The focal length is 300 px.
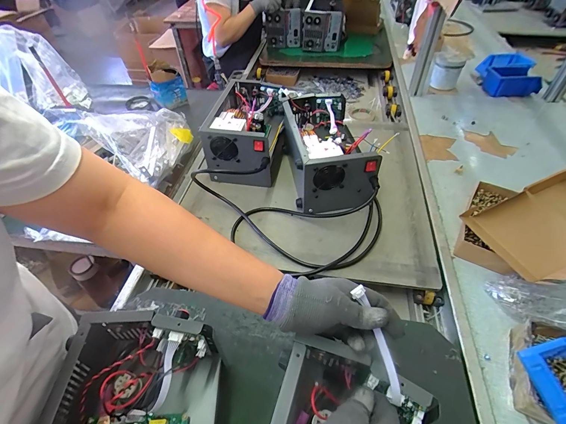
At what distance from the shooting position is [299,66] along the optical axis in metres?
1.29

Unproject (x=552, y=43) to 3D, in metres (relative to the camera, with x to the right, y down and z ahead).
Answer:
(1.455, -0.907, 1.610)

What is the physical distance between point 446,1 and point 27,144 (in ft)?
2.99

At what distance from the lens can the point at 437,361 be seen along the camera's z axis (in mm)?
480

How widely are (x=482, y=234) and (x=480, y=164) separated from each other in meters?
0.39

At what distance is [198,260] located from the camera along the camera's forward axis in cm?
33.1

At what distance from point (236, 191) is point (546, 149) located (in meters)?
0.87

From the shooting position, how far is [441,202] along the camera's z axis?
2.365 feet

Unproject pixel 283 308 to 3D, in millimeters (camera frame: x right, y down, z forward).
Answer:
(0, 109, 338)

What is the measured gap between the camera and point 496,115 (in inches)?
39.01

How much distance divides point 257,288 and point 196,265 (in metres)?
0.07

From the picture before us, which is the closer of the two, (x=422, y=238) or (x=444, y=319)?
(x=444, y=319)

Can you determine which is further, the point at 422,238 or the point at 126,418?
the point at 422,238

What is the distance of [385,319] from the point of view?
0.34 metres

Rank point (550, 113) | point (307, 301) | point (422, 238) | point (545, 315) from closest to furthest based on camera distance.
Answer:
point (307, 301) → point (545, 315) → point (422, 238) → point (550, 113)

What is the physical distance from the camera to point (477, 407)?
443 millimetres

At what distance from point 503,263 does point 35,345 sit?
739 mm

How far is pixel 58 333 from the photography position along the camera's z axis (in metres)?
0.37

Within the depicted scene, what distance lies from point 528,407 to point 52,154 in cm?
64.8

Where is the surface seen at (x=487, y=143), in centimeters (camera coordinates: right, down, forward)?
(61.3, -20.7, 89.6)

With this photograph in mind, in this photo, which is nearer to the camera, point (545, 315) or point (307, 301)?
point (307, 301)

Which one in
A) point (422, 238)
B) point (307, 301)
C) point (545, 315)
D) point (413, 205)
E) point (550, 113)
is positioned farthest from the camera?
point (550, 113)

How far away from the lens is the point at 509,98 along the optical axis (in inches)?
41.50
